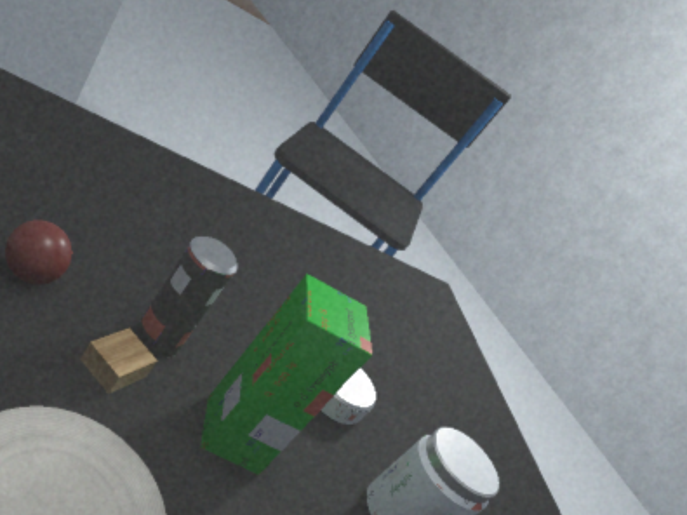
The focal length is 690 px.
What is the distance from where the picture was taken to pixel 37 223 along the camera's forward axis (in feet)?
2.099

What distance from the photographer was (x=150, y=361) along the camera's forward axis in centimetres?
65.1

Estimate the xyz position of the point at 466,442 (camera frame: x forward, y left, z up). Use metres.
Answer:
(0.730, -0.122, -0.190)

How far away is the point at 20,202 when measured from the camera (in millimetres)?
747

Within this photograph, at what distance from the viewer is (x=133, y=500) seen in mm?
539

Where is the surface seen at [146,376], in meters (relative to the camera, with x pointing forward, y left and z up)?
(0.669, 0.198, -0.121)

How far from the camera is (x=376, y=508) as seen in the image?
0.716 meters

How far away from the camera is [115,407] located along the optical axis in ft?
2.010

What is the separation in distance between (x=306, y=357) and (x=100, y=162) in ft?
1.635

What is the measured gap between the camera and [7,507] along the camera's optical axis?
0.470 m

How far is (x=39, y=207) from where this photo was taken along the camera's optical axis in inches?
29.98

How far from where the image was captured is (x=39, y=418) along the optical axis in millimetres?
534

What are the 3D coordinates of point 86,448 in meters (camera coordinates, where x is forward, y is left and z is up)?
(0.547, 0.216, -0.161)

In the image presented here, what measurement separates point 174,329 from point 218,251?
0.304 feet
